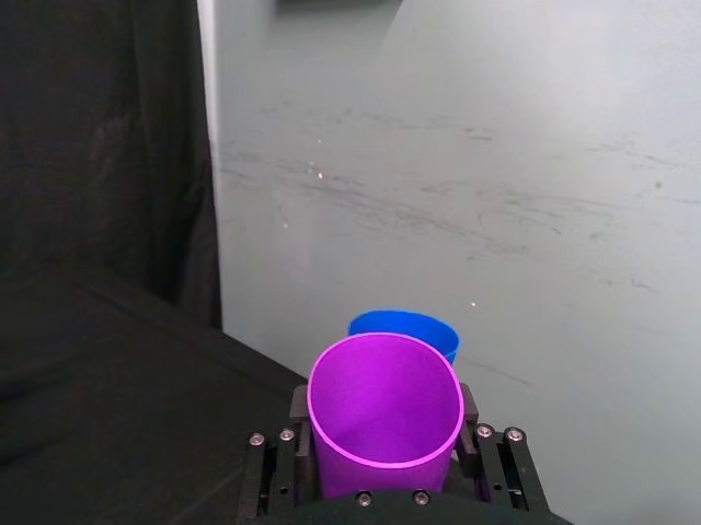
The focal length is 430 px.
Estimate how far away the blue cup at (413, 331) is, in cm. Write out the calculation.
Actual size ≈ 6.3 cm
Endpoints: (358, 316), (459, 344)
Size in the image = √((459 − 358)² + (344 − 316)²) = 105 px
Depth = focal length × actual size / size in the image = 430 × 6.3 / 105 = 25.8 cm
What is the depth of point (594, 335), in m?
0.548
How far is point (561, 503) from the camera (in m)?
0.627
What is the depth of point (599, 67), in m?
0.484
